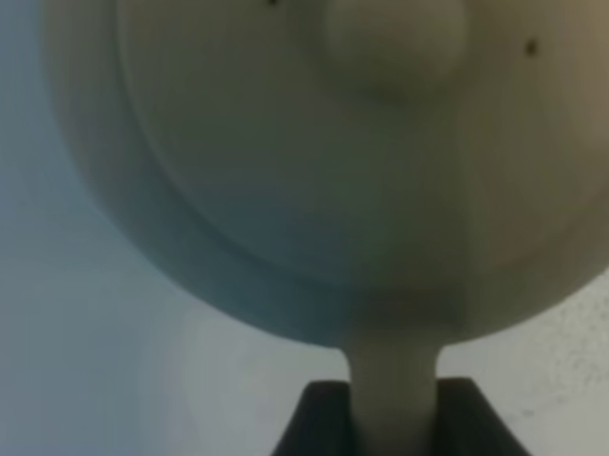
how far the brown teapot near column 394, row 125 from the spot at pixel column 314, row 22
roughly 13 millimetres

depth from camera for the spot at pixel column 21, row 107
Looks like 169 millimetres.

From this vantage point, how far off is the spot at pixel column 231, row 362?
I'd estimate 180 millimetres.

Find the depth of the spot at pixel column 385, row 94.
Around 90 millimetres.

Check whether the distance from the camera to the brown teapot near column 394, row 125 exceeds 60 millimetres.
Yes.

